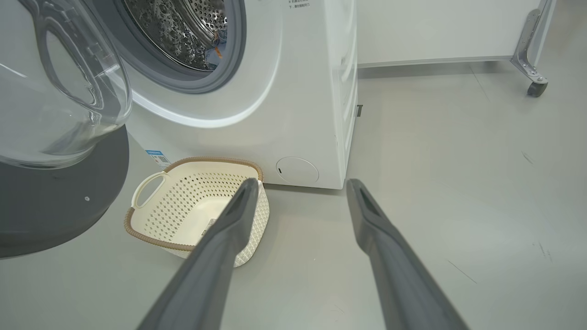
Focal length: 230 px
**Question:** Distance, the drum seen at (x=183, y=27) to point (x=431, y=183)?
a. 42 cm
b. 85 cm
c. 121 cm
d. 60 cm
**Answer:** b.

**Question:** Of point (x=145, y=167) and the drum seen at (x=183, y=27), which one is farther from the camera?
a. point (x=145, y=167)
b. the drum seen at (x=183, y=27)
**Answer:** a.

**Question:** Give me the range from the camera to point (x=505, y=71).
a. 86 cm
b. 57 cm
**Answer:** a.

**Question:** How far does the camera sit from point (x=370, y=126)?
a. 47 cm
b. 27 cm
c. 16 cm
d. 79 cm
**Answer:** d.

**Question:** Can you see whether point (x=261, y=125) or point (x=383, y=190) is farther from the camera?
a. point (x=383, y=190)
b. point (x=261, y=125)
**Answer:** a.

